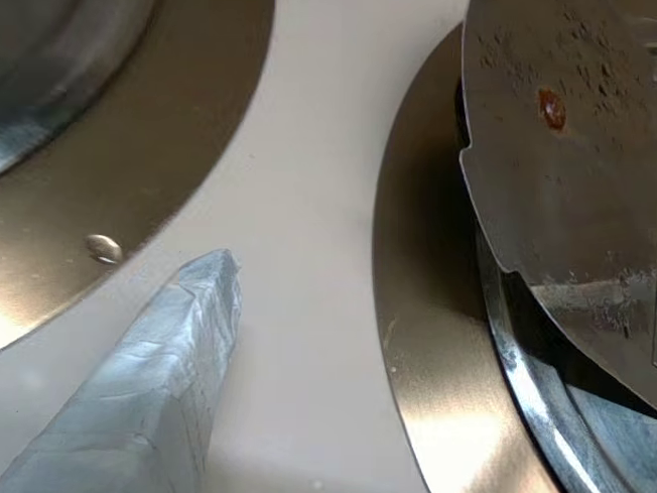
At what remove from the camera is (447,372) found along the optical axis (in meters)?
0.17

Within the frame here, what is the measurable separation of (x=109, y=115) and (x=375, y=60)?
83mm

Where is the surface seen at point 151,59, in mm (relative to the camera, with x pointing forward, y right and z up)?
(186, -45, 49)

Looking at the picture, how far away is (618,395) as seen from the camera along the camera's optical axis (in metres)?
0.17

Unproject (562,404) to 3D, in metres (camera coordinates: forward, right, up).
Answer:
(0.168, 0.064, -0.043)

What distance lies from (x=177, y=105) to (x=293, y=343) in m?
0.07

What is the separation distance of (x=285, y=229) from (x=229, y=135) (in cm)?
3.1

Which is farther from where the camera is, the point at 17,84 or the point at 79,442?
the point at 17,84

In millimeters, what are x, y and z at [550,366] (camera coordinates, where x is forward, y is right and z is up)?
(172, 62, -33)

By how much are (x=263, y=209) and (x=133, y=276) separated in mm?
38

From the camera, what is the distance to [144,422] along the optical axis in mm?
84

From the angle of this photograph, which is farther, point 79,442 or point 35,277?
point 35,277

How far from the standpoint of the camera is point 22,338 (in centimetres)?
15.5

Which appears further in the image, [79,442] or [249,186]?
[249,186]

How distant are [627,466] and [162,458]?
0.436 ft

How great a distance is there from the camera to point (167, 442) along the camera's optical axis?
0.285 feet

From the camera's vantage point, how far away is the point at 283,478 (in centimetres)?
15.3

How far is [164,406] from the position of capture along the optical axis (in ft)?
0.29

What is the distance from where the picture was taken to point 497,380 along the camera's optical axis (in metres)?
0.17

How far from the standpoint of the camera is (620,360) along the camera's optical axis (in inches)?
6.37

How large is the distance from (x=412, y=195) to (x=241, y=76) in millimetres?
60
